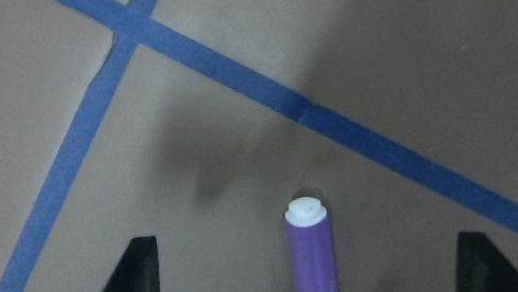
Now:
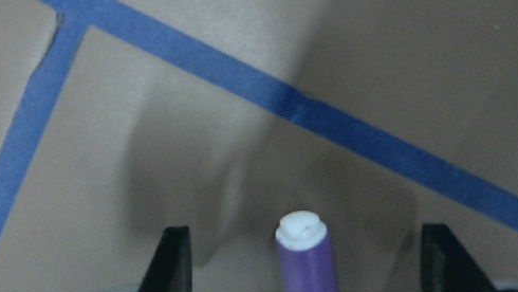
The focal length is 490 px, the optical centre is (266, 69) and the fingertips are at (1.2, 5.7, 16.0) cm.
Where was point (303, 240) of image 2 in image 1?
[308, 219]
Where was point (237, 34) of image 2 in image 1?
[256, 51]
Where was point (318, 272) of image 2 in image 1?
[319, 245]
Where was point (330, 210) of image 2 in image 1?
[329, 195]
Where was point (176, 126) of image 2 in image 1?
[205, 125]
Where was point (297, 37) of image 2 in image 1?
[304, 55]
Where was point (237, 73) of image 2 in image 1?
[255, 82]
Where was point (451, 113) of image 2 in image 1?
[429, 118]
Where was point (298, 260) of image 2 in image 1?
[303, 235]
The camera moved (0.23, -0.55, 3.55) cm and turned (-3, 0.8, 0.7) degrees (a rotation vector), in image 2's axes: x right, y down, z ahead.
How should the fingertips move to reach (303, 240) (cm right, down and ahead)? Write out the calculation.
Same point in image 1: (308, 219)
Lens distortion: small
Without the rotation = (308, 219) rotated by (3, -0.8, -0.7) degrees = (302, 191)
Disparity in y = 191 - 240 = -49 px
Pixels from centre = 191 - 69 = 122 px
Depth = (focal length * move down - pixels from centre * move ahead) / disparity = (490 * (-0.55) - 122 * 3.55) / (-49) = (-269.5 - 433.1) / (-49) = -702.6 / (-49) = 14.3 cm
Right of the camera = (x - centre x) * depth / focal length = (303 - 266) * 14.3 / 490 = 1.1 cm
Down from the camera = (y - centre y) * depth / focal length = (240 - 69) * 14.3 / 490 = 5.0 cm
From the fingertips = (right, down, depth) - fingertips = (1.1, 5.0, 14.3) - (1.2, 5.7, 16.0) = (-0.1, -0.7, -1.7) cm
Is that point where the fingertips would close? yes
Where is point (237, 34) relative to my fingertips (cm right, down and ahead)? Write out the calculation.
Same point in image 1: (256, 51)
Lens distortion: small
Without the rotation = (256, 51) rotated by (3, -0.8, -0.7) degrees = (249, 25)
Disparity in x = 249 - 237 = 12 px
Pixels from centre = 249 - 266 = -17 px
Depth = (focal length * move right - pixels from centre * move ahead) / disparity = (490 * 0.23 - (-17) * 3.55) / 12 = (112.7 - (-60.35)) / 12 = 173.05 / 12 = 14.4 cm
Right of the camera = (x - centre x) * depth / focal length = (237 - 266) * 14.4 / 490 = -0.9 cm
Down from the camera = (y - centre y) * depth / focal length = (34 - 69) * 14.4 / 490 = -1.0 cm
From the fingertips = (right, down, depth) - fingertips = (-0.9, -1.0, 14.4) - (1.2, 5.7, 16.0) = (-2.1, -6.7, -1.6) cm
Is that point where the fingertips would close? no
